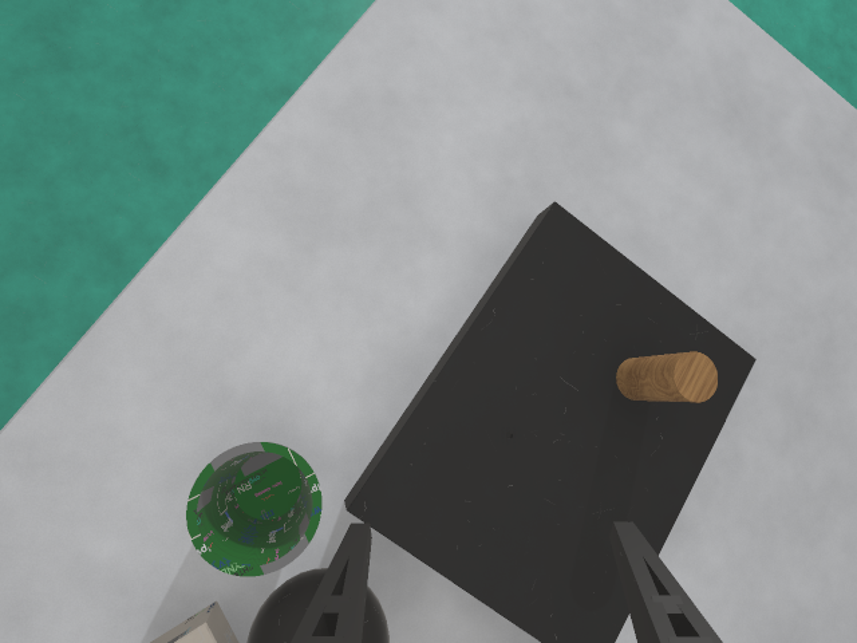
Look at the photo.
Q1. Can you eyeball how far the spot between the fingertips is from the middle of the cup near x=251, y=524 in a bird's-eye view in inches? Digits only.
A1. 2.6

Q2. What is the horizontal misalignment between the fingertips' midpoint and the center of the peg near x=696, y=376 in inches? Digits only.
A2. 6.0

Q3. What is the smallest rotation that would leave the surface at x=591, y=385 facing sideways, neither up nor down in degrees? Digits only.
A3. 90

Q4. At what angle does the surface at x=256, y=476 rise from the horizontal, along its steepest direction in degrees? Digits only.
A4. 0

